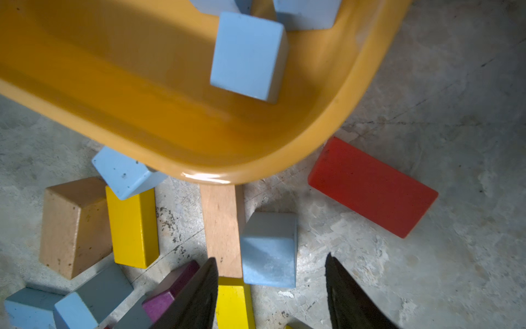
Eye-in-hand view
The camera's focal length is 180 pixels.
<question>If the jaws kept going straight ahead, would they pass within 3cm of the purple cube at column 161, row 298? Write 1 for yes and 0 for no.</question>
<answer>0</answer>
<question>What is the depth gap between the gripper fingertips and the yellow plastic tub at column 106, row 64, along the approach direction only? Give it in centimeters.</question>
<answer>7.6cm.</answer>
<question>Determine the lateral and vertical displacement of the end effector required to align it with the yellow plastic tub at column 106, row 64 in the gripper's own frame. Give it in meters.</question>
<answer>Left 0.110m and up 0.087m.</answer>
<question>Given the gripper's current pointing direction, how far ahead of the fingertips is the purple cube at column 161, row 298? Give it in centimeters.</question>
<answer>0.8cm.</answer>
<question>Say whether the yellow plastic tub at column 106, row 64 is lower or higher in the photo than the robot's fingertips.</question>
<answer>Higher.</answer>
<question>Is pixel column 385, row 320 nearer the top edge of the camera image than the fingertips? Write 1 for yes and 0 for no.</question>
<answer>0.</answer>
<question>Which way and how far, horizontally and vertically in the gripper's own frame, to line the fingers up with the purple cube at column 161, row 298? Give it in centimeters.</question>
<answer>Left 7.0cm and down 4.1cm.</answer>
